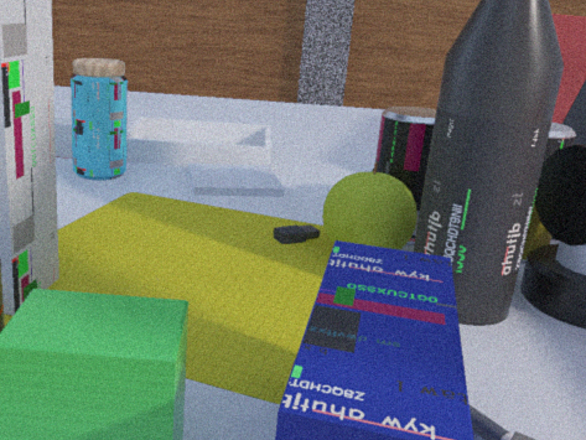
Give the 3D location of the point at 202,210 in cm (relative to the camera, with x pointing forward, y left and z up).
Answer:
(68.3, 9.6, 1.0)

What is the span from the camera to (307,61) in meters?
2.757

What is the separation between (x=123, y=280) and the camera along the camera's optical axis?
50.5 centimetres

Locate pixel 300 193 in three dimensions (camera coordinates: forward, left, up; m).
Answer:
(0.771, -0.007, 0.030)

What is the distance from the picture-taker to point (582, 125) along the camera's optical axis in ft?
2.680

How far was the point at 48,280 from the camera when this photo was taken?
1.569ft

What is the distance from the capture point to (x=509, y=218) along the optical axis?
1.555ft

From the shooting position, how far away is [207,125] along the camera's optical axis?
97.1 cm

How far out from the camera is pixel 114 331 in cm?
27.2

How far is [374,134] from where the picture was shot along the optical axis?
3.719 ft

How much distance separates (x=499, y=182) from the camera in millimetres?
463

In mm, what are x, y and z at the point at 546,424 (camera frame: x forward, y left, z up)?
(392, -142, -115)
